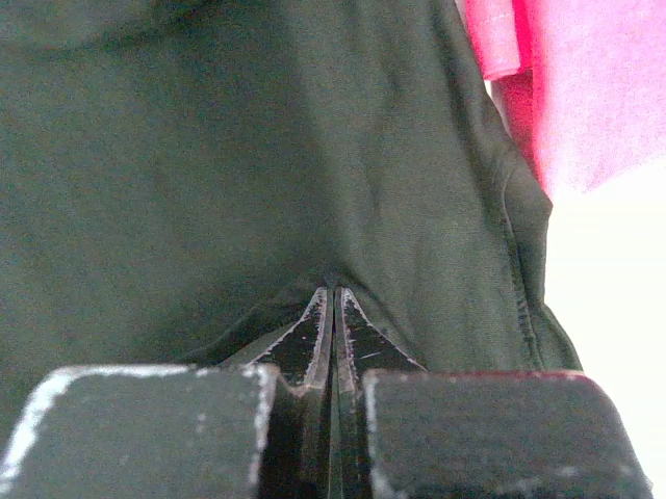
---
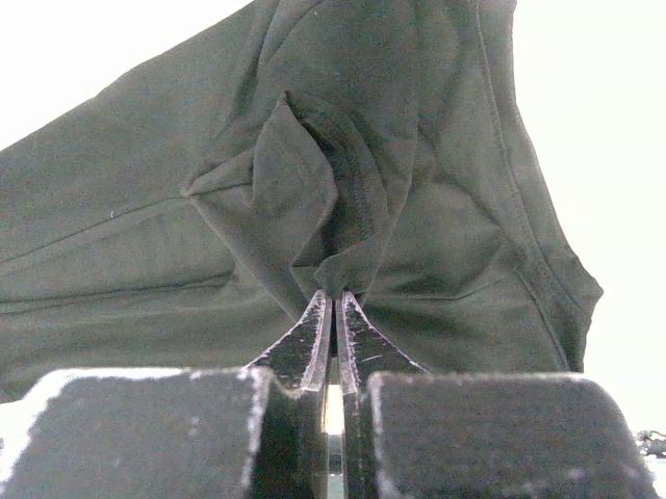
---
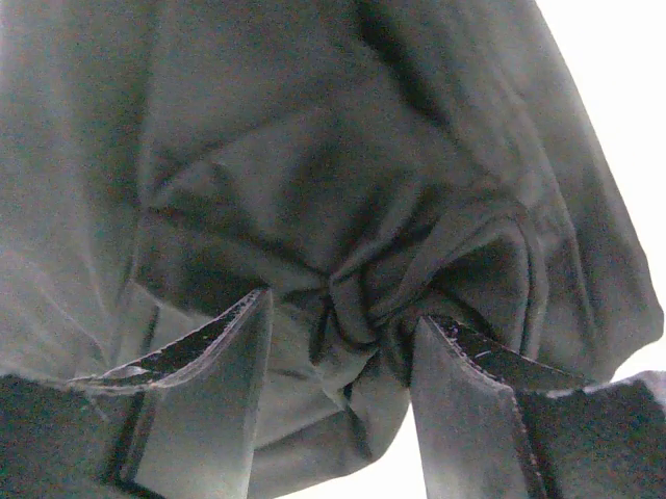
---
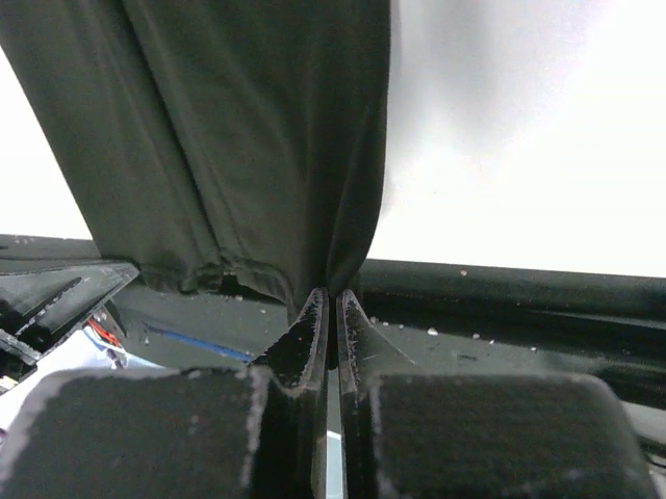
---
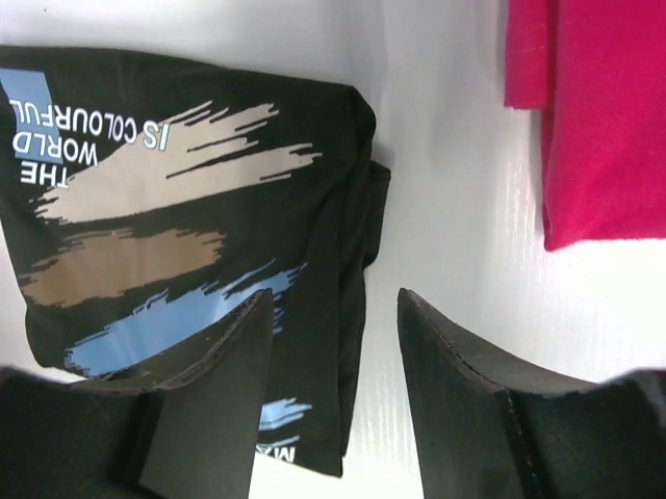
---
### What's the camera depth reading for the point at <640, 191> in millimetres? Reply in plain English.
Measured from the camera, the point at <640, 191> is 147 millimeters away.

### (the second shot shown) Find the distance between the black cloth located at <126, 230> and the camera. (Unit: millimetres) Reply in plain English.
From the lens, the black cloth located at <126, 230> is about 349 millimeters away.

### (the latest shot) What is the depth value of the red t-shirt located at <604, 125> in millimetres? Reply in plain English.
The red t-shirt located at <604, 125> lies at roughly 140 millimeters from the camera.

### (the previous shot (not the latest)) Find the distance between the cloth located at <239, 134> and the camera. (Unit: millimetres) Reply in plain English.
The cloth located at <239, 134> is at a depth of 188 millimeters.

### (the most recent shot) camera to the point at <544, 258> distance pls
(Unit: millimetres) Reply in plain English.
In camera coordinates, the point at <544, 258> has a depth of 178 millimeters.

